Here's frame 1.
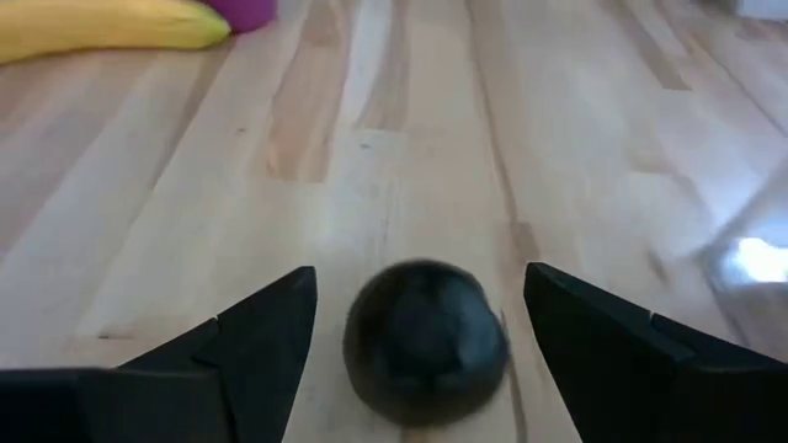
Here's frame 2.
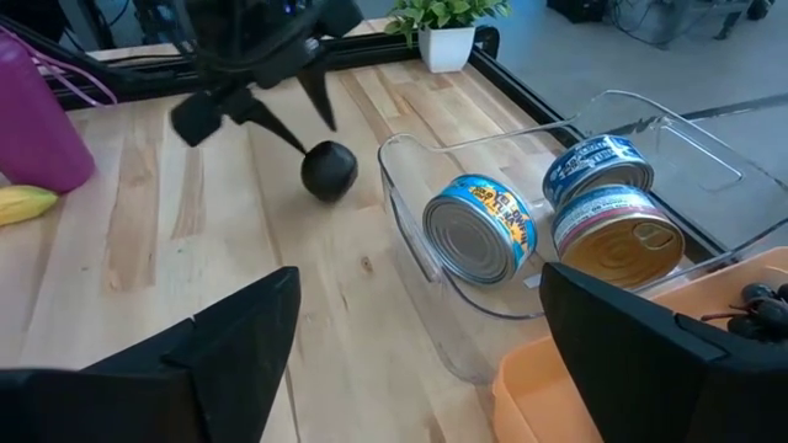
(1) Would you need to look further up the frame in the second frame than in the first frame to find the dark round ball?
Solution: yes
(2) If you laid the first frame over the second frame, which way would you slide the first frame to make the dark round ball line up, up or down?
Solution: up
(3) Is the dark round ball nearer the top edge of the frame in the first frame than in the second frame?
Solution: no
